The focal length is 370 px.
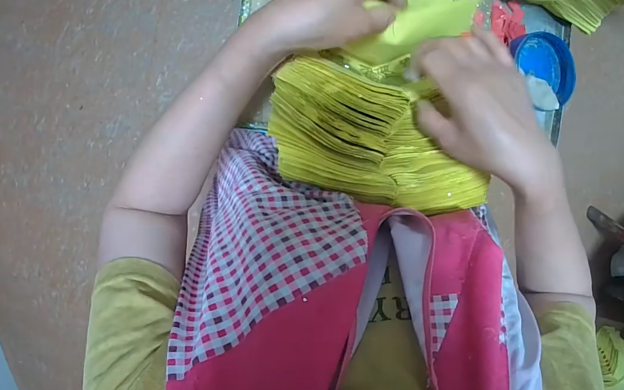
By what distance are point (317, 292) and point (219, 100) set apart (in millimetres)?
157

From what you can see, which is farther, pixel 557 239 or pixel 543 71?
pixel 543 71

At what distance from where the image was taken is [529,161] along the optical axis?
9.53 inches

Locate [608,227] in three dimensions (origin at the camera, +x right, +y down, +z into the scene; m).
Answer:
(0.965, 0.115, 0.913)

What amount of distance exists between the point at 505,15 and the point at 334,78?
0.982 feet

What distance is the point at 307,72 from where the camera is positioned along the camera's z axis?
11.96 inches

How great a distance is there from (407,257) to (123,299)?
0.209m

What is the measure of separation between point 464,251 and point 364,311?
92 mm

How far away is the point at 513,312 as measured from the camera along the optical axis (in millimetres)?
243

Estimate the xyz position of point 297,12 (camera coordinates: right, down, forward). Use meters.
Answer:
(-0.013, -0.129, 0.239)

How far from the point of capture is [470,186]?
0.336 metres

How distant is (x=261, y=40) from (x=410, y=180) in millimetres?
183

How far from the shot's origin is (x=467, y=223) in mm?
281

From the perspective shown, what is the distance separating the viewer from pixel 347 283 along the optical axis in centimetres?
22.4

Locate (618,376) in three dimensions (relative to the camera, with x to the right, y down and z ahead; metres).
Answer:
(1.213, 0.768, 0.960)

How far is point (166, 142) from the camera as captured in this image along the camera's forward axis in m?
0.272

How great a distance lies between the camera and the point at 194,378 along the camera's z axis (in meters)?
0.187

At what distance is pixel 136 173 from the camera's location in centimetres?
28.0

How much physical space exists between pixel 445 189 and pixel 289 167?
150 mm
